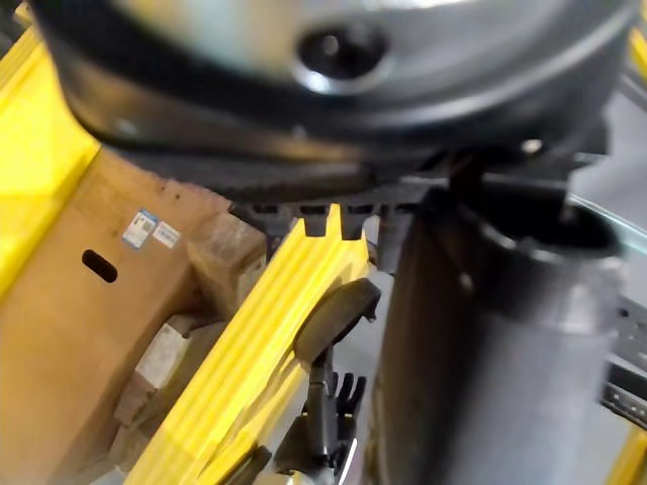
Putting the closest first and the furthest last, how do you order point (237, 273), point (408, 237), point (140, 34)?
point (140, 34) → point (408, 237) → point (237, 273)

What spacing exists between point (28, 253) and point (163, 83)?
2.240 ft

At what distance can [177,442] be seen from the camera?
0.887 ft

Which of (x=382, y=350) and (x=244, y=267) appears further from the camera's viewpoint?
(x=244, y=267)

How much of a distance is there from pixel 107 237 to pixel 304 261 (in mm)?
423

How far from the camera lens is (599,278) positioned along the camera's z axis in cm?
3.9

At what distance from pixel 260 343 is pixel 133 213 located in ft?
1.253

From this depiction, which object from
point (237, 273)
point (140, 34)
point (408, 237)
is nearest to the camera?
point (140, 34)

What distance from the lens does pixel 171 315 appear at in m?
0.522

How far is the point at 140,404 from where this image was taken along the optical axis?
0.510 m

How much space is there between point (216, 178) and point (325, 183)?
0.022 meters

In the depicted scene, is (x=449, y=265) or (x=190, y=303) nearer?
(x=449, y=265)

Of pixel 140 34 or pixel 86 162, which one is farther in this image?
pixel 86 162

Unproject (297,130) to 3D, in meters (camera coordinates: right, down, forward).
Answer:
(-0.006, -0.020, 0.047)

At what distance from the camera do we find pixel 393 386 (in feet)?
0.207

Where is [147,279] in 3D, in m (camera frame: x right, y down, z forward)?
(-0.306, 0.033, 0.491)

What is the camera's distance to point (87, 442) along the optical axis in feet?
1.655

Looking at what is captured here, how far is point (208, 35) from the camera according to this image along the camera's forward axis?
0.040 m

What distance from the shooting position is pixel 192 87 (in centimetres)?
4.3

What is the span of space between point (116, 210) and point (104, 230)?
0.039 meters

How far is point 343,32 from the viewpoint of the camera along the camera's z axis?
0.040m

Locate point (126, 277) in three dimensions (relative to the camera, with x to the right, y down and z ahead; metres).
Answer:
(-0.342, 0.030, 0.495)
